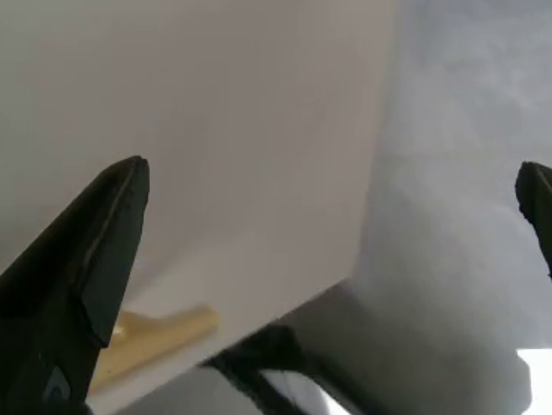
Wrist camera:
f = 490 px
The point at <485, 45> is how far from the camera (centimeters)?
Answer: 65.4
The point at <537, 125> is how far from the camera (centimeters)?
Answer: 63.2
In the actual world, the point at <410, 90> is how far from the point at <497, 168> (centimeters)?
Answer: 16.3
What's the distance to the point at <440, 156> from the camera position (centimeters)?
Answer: 67.8
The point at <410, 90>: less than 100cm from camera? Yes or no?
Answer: yes
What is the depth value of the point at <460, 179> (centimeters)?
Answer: 67.0
